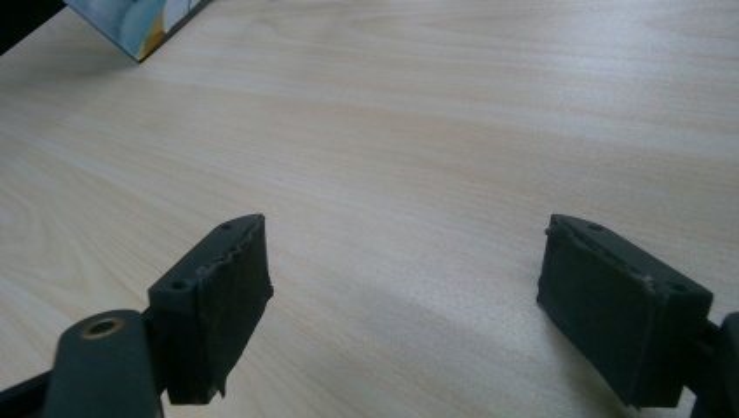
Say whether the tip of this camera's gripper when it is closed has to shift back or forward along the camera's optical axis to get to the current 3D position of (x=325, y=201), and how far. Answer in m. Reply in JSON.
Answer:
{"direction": "forward", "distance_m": 0.039}

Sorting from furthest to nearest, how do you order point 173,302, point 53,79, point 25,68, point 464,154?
point 25,68, point 53,79, point 464,154, point 173,302

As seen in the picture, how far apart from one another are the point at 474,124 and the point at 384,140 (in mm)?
37

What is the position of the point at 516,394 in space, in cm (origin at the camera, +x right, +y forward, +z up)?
(3.7, 9.4, -4.6)

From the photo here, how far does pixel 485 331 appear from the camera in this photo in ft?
0.34

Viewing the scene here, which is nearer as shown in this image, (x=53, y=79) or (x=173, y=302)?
(x=173, y=302)

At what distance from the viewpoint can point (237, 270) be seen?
0.08 metres

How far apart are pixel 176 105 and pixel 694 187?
261mm

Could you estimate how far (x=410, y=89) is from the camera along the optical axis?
0.17 meters

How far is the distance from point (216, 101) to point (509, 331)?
20.3cm

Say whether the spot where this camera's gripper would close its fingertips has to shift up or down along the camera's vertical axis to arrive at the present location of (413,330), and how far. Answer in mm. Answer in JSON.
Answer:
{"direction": "down", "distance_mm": 29}

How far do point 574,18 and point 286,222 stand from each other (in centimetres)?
15.0

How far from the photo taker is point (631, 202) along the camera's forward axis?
0.363ft

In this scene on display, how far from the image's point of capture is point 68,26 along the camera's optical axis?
43.9 cm

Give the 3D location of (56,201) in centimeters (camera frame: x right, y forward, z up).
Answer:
(-18.5, 22.3, 0.4)

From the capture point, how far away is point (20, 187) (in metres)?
0.25

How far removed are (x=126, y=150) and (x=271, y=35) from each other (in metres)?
0.12

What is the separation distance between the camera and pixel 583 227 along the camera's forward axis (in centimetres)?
7.5

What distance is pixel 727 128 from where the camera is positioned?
0.372ft

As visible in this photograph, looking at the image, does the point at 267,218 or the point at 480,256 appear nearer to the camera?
the point at 480,256

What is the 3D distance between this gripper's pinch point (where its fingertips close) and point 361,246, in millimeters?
25

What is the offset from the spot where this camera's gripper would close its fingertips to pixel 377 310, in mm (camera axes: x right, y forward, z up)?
(-6, 6, -25)

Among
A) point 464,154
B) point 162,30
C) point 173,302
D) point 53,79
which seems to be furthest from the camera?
point 53,79

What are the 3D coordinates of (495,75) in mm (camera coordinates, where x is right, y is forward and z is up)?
(53, 158, 56)

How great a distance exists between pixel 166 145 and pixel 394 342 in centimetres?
18.0

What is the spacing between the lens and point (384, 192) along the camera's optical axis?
5.68 inches

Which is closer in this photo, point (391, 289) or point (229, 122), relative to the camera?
point (391, 289)
